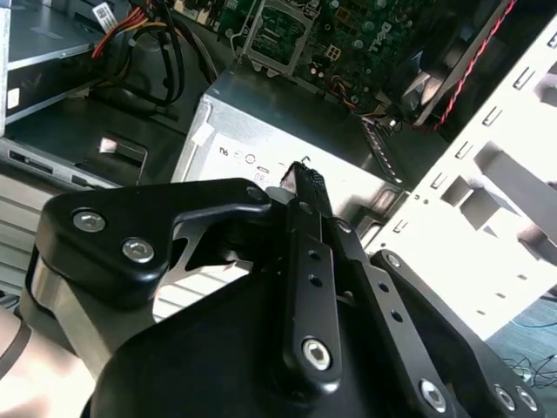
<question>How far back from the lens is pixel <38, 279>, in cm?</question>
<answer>7.7 cm</answer>
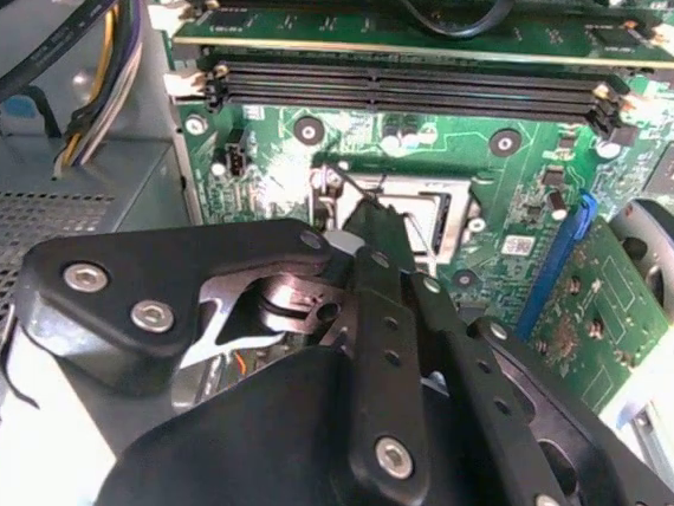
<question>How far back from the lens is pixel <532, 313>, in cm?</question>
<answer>23.6 cm</answer>
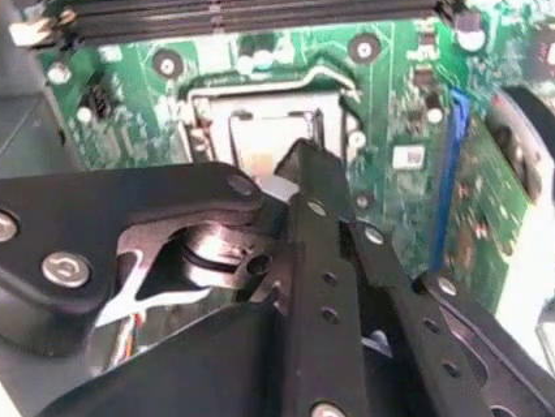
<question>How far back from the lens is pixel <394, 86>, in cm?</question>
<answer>20.6 cm</answer>
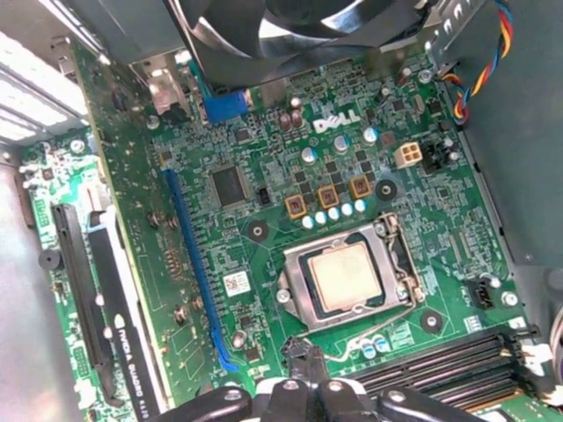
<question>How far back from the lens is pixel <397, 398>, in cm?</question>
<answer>9.1 cm</answer>
